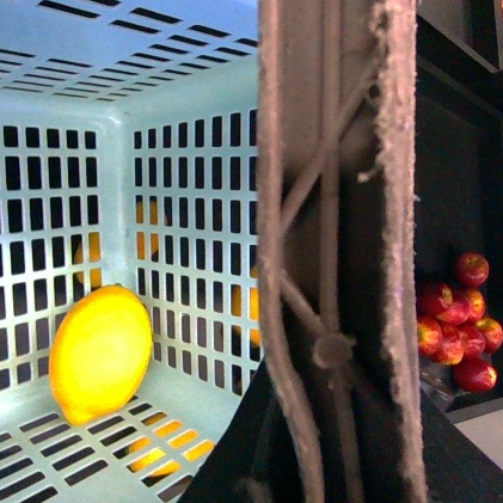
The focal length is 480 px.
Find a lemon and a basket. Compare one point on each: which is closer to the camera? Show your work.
Lemon: at (102, 354), depth: about 30.4 cm
Basket: at (35, 37), depth: about 20.0 cm
Comparison: 20.0 < 30.4
Closer to the camera: basket
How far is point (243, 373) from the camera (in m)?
0.288
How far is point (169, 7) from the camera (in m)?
0.180
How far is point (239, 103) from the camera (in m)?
0.275
